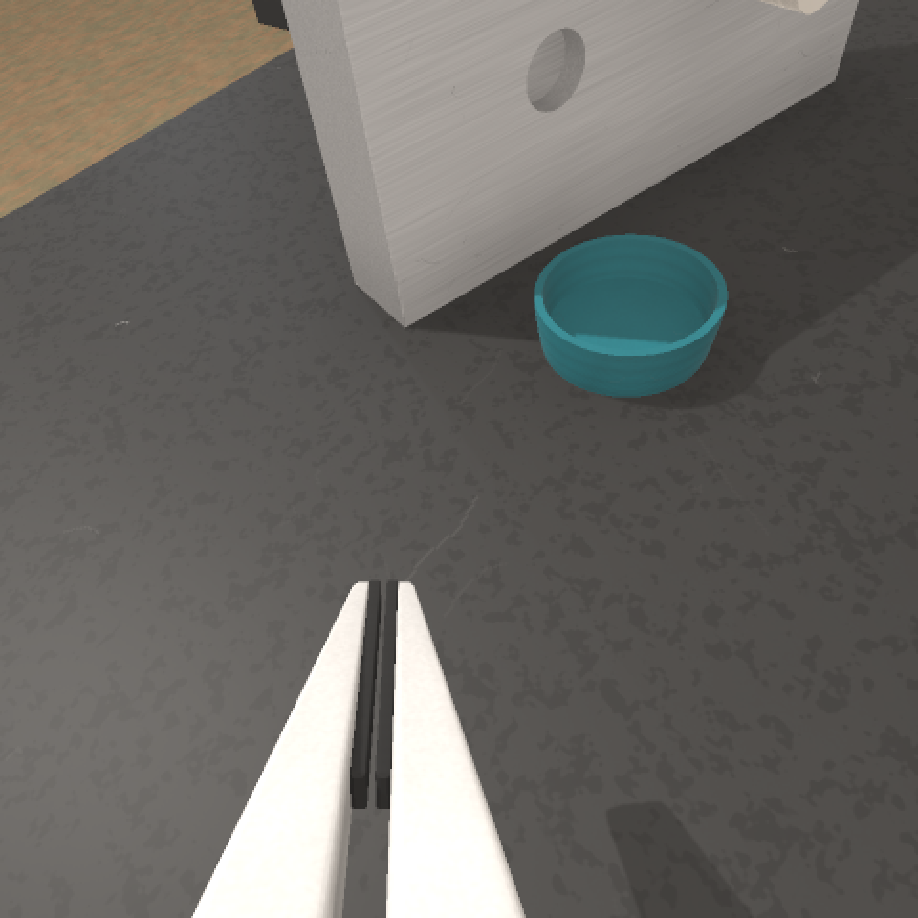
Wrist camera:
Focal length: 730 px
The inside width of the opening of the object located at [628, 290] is 50 millimetres.
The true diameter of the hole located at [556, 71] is 23 millimetres.
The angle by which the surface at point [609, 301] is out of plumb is 90 degrees.
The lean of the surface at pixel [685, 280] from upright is 7 degrees.
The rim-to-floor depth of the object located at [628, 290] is 14 millimetres.
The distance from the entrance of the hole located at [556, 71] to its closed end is 9 millimetres.
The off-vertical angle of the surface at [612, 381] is 8 degrees.
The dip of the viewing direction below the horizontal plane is 51 degrees.
